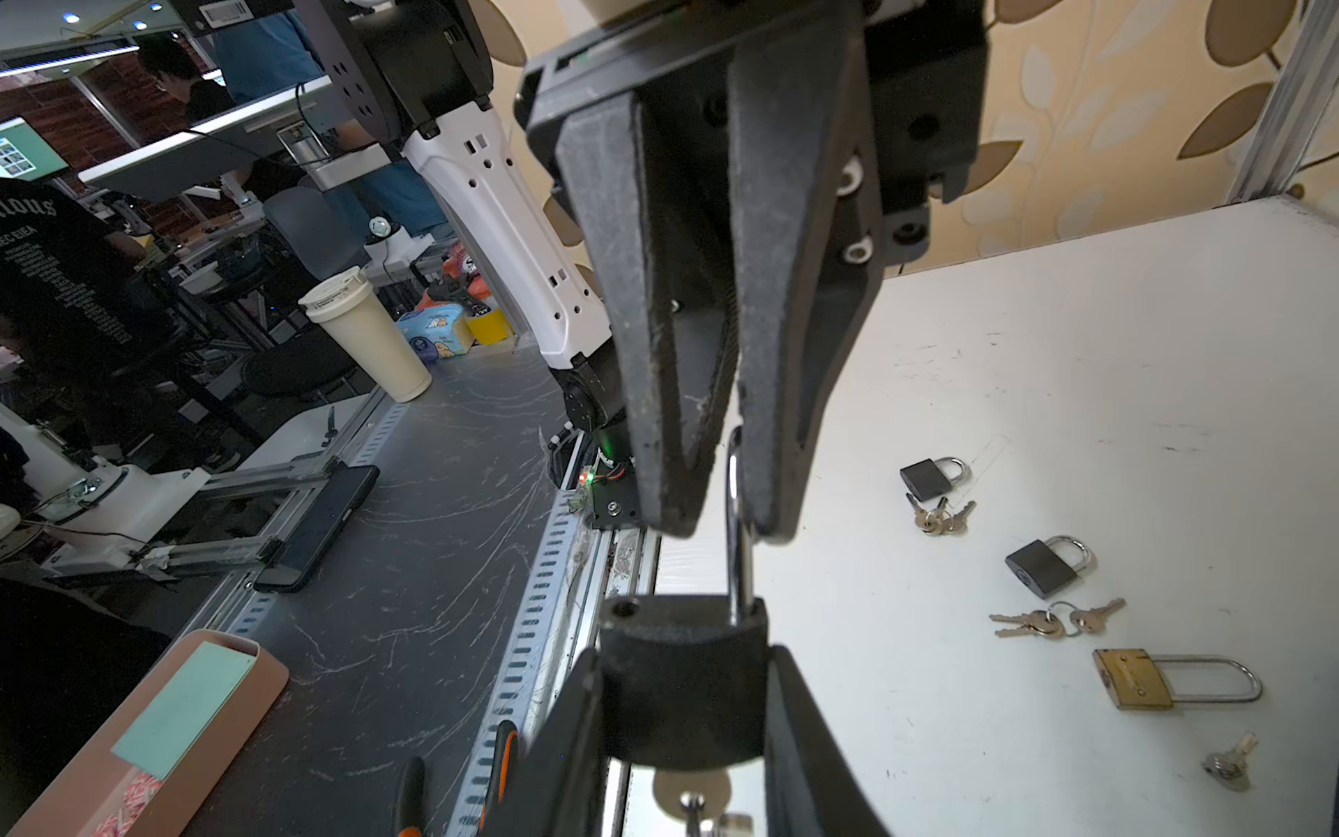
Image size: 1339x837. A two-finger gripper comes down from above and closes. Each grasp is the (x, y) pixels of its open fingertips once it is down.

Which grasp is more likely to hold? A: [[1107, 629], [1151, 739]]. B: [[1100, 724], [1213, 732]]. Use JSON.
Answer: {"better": "A", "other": "misses"}

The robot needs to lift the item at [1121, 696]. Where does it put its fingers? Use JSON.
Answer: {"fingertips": [[1082, 679], [1186, 683]]}

